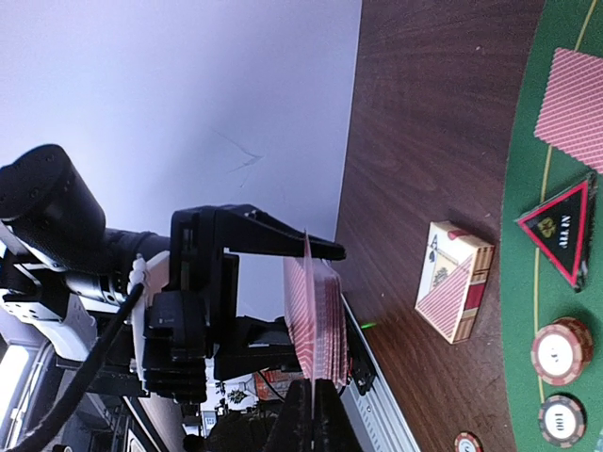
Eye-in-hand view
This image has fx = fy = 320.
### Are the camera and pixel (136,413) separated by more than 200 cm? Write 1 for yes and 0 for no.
1

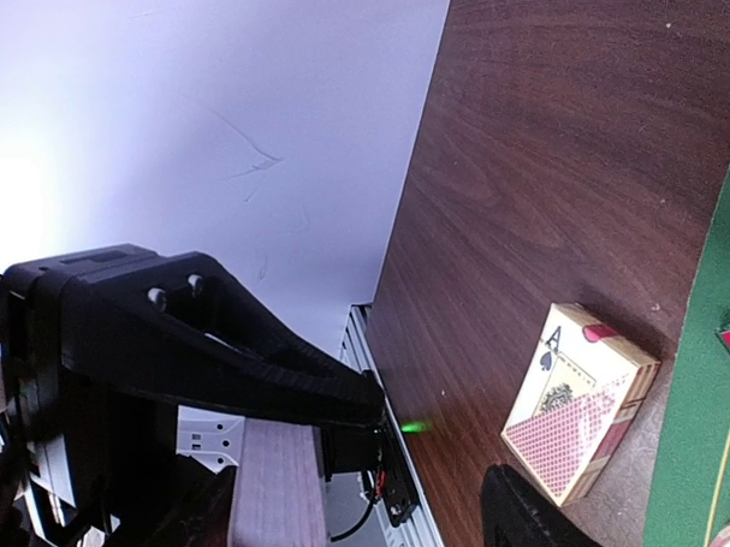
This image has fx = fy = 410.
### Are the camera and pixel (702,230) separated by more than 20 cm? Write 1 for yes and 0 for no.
0

